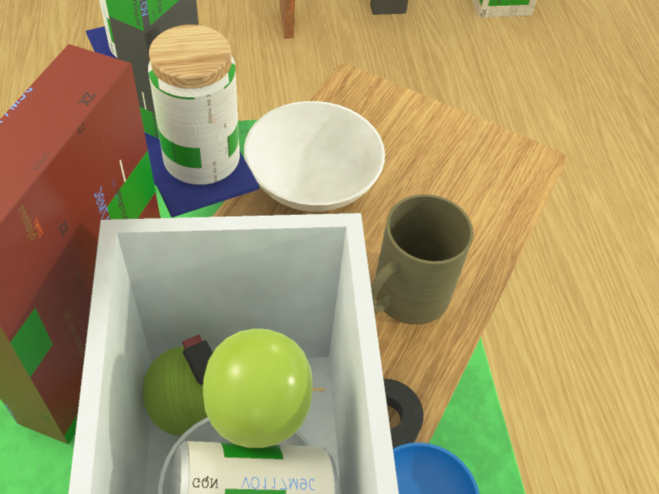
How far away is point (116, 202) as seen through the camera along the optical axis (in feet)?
2.067

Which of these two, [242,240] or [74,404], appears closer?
[242,240]

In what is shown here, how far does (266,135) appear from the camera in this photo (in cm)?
89.7

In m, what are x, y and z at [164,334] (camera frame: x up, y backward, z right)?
(-0.081, -0.701, -0.153)

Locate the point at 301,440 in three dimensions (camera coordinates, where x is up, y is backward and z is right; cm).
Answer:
(-15.6, -61.1, -2.3)

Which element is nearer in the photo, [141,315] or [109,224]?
[109,224]

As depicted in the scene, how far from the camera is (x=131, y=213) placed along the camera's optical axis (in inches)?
26.18

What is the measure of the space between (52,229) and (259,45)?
75.03 inches

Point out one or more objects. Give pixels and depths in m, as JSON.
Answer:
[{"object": "bowl", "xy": [314, 155], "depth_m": 0.922}, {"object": "box", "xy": [55, 223], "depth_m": 0.547}, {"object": "plug", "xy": [197, 356], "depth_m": 0.635}, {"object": "mug", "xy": [423, 239], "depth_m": 0.809}]

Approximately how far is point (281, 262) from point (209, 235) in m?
0.068

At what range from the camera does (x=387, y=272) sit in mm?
716

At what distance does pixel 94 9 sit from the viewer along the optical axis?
7.879 ft

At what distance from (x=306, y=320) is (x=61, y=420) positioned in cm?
23.2

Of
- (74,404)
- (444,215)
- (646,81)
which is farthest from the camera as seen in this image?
(646,81)

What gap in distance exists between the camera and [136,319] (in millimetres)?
653

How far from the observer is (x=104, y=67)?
1.874ft

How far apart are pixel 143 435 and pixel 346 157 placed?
410mm

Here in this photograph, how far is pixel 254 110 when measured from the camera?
7.160 ft
